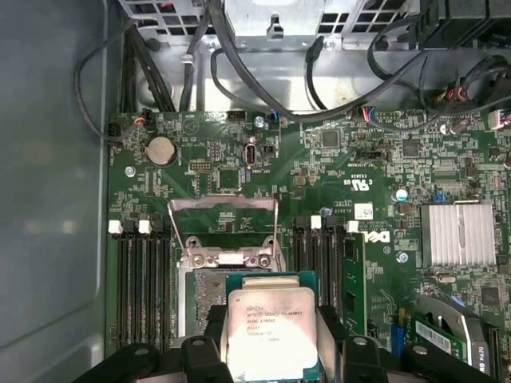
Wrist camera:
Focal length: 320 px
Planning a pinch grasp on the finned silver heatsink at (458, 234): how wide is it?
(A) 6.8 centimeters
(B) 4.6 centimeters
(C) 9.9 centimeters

(B)

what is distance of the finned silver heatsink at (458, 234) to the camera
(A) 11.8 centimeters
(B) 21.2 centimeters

(B)

